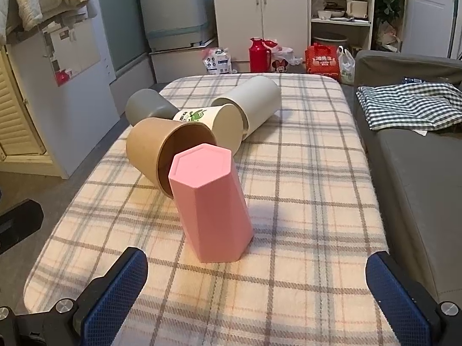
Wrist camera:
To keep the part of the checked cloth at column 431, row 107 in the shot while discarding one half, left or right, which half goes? Left
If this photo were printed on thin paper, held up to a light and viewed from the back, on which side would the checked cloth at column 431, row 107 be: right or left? Left
